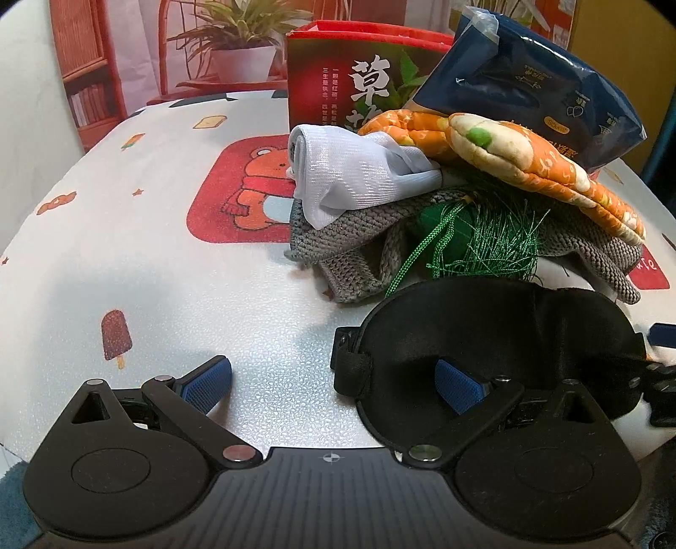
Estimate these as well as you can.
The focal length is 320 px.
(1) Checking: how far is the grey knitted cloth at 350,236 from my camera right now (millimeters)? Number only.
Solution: 166
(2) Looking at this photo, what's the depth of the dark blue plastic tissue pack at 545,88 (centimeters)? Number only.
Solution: 11.6
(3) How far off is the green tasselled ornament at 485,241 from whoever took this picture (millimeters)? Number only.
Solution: 159
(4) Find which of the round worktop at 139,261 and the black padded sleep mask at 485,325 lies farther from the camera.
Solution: round worktop
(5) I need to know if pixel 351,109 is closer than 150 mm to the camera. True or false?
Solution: false
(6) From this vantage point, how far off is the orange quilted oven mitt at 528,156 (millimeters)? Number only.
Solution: 107
